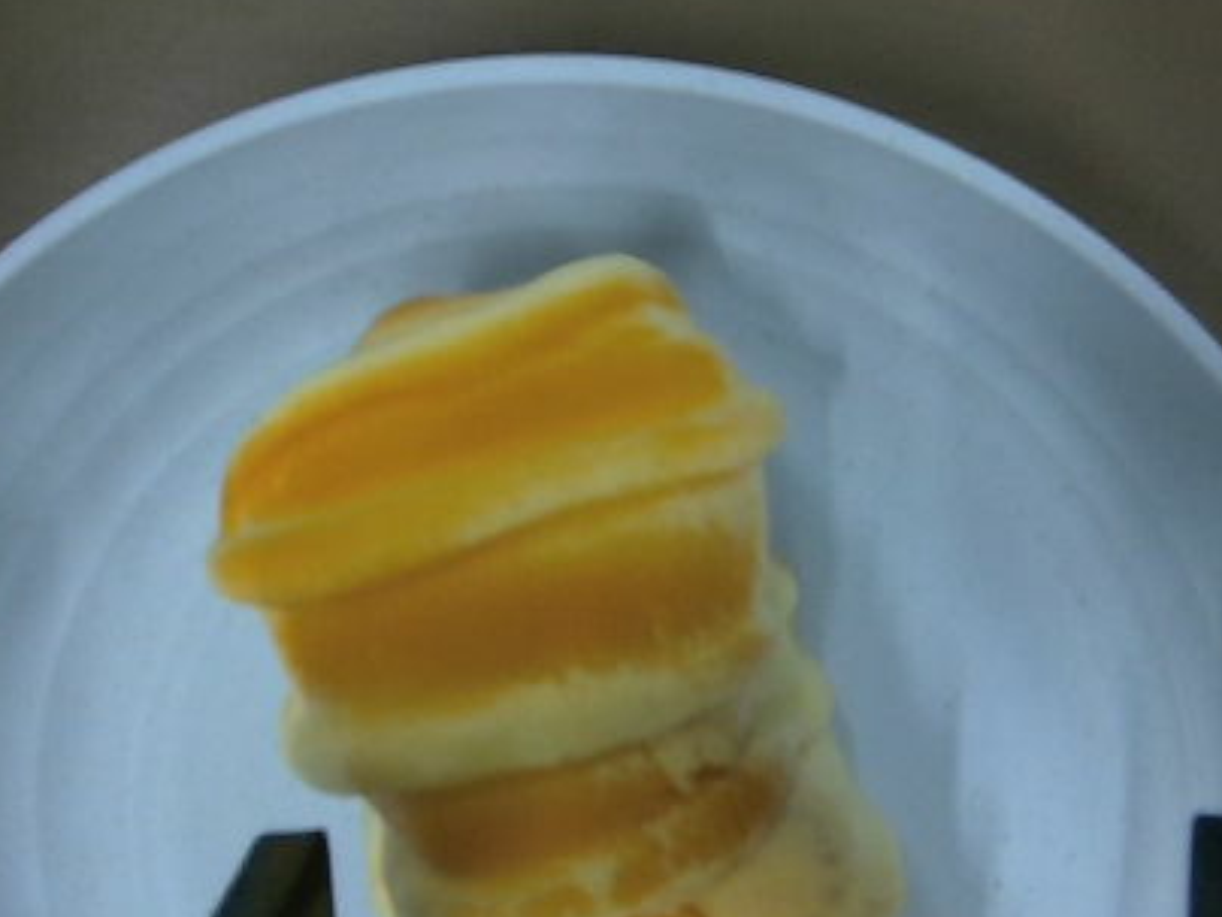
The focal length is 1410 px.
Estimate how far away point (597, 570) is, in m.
0.14
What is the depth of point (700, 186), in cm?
17.0
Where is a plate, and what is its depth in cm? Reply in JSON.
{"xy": [1096, 497], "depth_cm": 17.7}
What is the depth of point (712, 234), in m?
0.17
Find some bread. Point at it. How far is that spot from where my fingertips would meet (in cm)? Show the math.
Where the fingertips would meet: pixel (750, 851), depth ≈ 16.0 cm
Bread: pixel (552, 618), depth ≈ 14.1 cm
Ahead = object depth - fingertip depth = 14.1 - 16.0 = -1.9 cm
Right of the fingertips ≈ -2.1 cm
Down from the fingertips ≈ -3.0 cm
Straight-line distance = √(ahead² + right² + down²) = √((-1.9)² + (-2.1)² + (-3.0)²) = 4.1 cm
